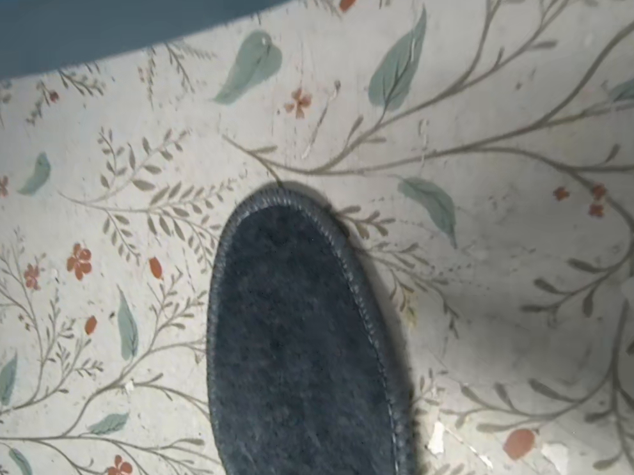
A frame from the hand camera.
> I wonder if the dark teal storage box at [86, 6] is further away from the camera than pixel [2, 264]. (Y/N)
N
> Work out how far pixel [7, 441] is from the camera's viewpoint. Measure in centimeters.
24.0 centimeters
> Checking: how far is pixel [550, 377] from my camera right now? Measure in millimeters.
126 millimeters
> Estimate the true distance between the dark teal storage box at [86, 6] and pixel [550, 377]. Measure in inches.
6.9 inches
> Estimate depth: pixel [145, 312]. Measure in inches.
7.8 inches
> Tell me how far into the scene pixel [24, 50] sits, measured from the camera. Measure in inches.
6.7 inches
